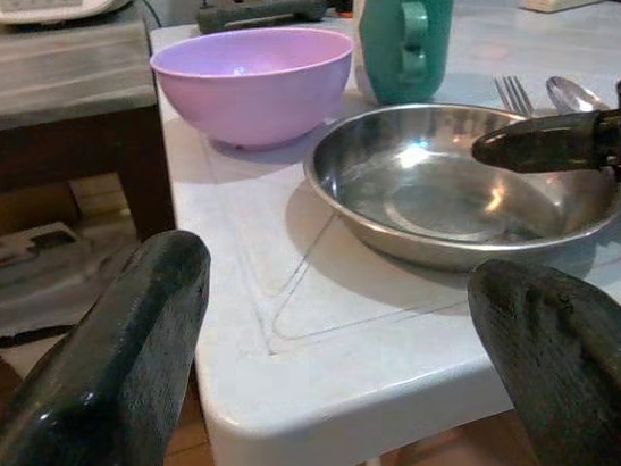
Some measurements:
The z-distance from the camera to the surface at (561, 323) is 0.071 m.
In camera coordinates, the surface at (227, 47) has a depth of 0.384 m.
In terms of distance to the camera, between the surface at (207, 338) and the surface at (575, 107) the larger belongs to the surface at (575, 107).
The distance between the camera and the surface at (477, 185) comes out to 0.270 m.
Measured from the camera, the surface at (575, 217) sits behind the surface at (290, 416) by 0.070 m.
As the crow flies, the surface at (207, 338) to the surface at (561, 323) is 0.148 m.
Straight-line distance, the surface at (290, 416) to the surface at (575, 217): 0.171 m.
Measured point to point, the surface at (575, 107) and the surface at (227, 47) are 0.274 m apart.
